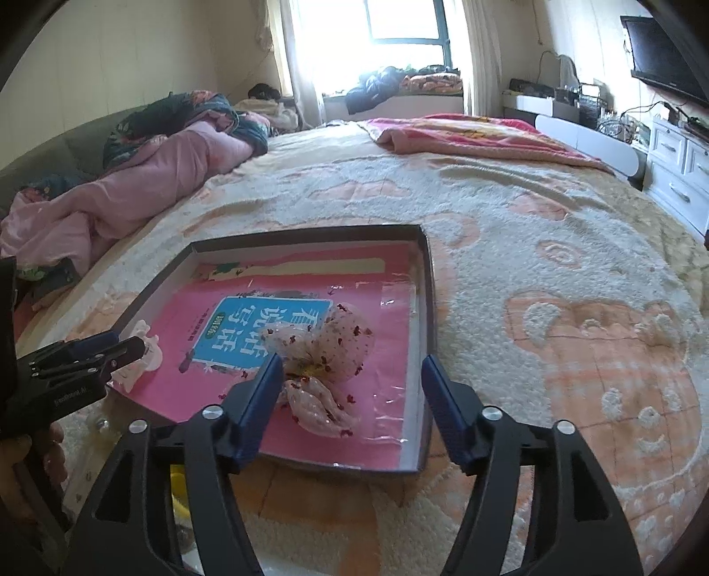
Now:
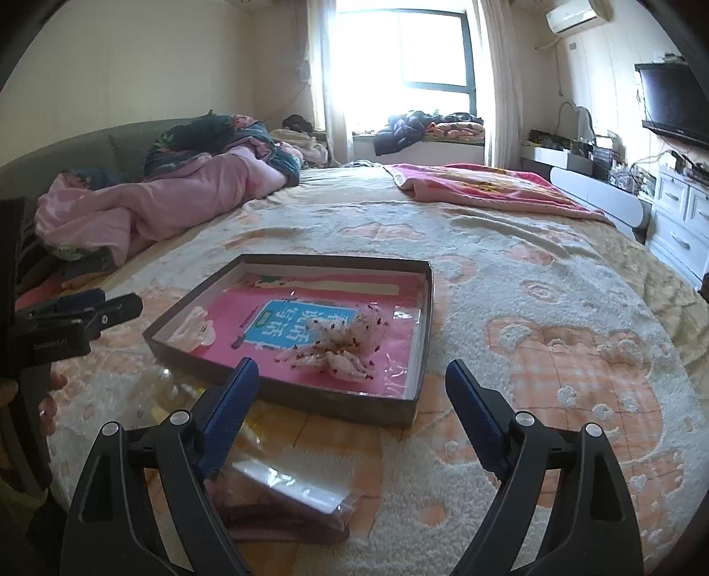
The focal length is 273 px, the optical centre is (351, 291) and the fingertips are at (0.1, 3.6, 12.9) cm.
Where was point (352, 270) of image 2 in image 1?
[324, 245]
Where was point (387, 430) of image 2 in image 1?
[381, 489]
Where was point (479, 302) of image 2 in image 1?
[491, 274]
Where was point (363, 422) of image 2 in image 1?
[347, 482]
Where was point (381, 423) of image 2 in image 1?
[372, 481]
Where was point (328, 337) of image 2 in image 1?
[288, 355]
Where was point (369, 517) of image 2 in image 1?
out of view
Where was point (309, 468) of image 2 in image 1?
[282, 548]
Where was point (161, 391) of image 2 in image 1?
[103, 443]
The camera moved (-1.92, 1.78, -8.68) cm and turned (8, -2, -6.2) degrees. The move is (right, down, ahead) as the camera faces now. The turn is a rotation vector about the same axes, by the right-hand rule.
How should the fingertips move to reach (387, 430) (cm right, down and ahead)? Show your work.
In image 1: (381, 489)
Lens distortion: too large to triangulate
Estimated depth ≈ 18.7 cm
Right of the camera ≈ 2.7 cm
Down from the camera ≈ 10.6 cm
From the fingertips = (right, down, depth) − fingertips = (2.7, 10.6, 18.7) − (0.1, 3.6, 12.9) = (2.6, 7.0, 5.8) cm
Between the fingers? no
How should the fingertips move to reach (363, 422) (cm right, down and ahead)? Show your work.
In image 1: (347, 482)
Lens distortion: too large to triangulate
Estimated depth ≈ 19.3 cm
Right of the camera ≈ 0.9 cm
Down from the camera ≈ 10.2 cm
From the fingertips = (right, down, depth) − fingertips = (0.9, 10.2, 19.3) − (0.1, 3.6, 12.9) = (0.8, 6.6, 6.4) cm
Between the fingers? no
